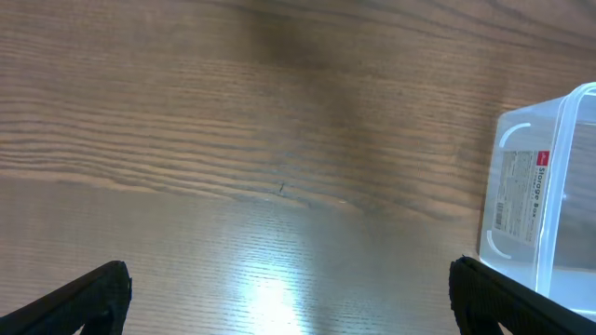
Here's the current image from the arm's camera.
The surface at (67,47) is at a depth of 307 mm.
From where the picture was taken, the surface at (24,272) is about 320 mm away.
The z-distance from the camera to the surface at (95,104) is 311 mm.
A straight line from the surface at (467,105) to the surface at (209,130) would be 273 mm long.
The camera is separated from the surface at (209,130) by 315 mm.
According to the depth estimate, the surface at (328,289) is 327 mm from the camera.
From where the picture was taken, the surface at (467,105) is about 318 mm away.
